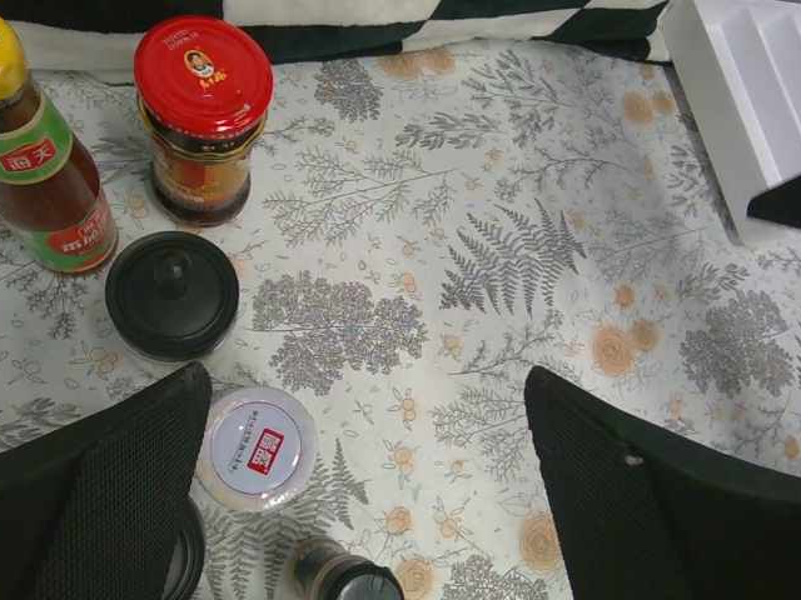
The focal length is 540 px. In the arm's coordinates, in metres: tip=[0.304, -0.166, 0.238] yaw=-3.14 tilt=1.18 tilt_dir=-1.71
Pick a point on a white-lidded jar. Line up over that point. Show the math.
White-lidded jar: pixel (262, 444)
Where the gripper would land: (286, 414)
Error right in the picture: about -0.011 m
Error up in the picture: about -0.015 m
Picture right, in the arm's axes = (cos(yaw), sin(yaw)) = (cos(-3.14), sin(-3.14)) = (-1.000, -0.002)
Picture up, in the arm's axes = (-sin(yaw), cos(yaw)) = (0.002, -1.000)
Move = error right * picture right + error up * picture up = -0.011 * (-1.000, -0.002) + (-0.015) * (0.002, -1.000) = (0.011, 0.015) m
New position = tip + move = (0.304, -0.166) + (0.011, 0.015) = (0.315, -0.151) m
Length of the move = sqrt(0.011^2 + 0.015^2) = 0.019 m
Lined up before the move (within 0.02 m)? 0.019 < 0.02, so yes
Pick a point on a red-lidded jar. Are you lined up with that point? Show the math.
Red-lidded jar: pixel (203, 65)
Where the gripper would land: (286, 414)
Error right in the picture: about -0.056 m
Error up in the picture: about 0.161 m
Picture right, in the arm's axes = (cos(yaw), sin(yaw)) = (cos(-3.14), sin(-3.14)) = (-1.000, -0.002)
Picture up, in the arm's axes = (-sin(yaw), cos(yaw)) = (0.002, -1.000)
Move = error right * picture right + error up * picture up = -0.056 * (-1.000, -0.002) + 0.161 * (0.002, -1.000) = (0.056, -0.161) m
New position = tip + move = (0.304, -0.166) + (0.056, -0.161) = (0.360, -0.327) m
Length of the move = sqrt(0.056^2 + (-0.161)^2) = 0.170 m
Lined up (within 0.02 m)? 0.170 >= 0.02, so no
